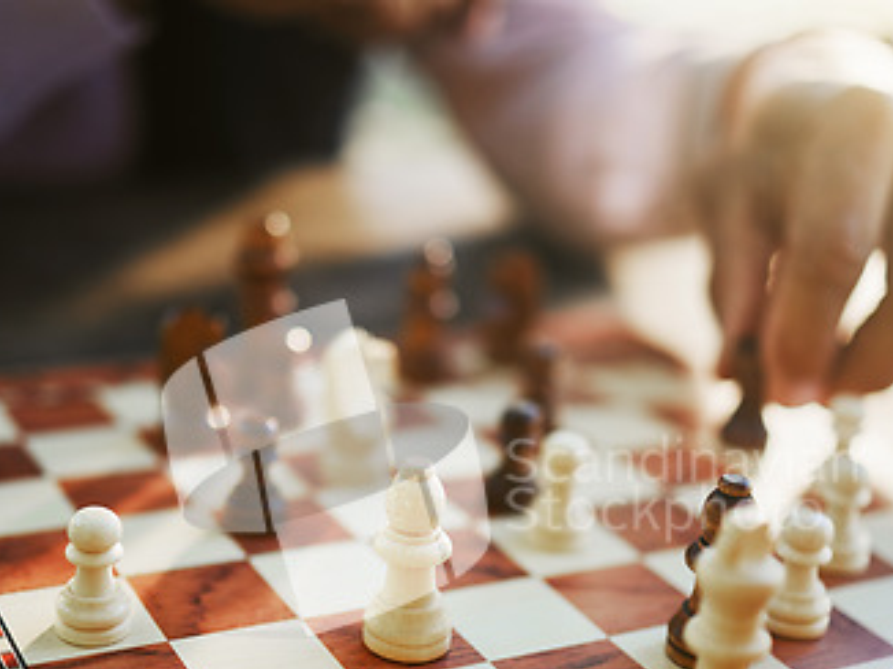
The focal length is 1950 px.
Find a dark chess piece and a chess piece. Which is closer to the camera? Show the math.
Dark chess piece: at (708, 536), depth: about 50.0 cm
Chess piece: at (721, 662), depth: about 44.4 cm
Compare the depths: 44.4 < 50.0
Closer to the camera: chess piece
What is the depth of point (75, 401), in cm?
65.4
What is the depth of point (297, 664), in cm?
48.6
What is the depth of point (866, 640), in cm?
52.1
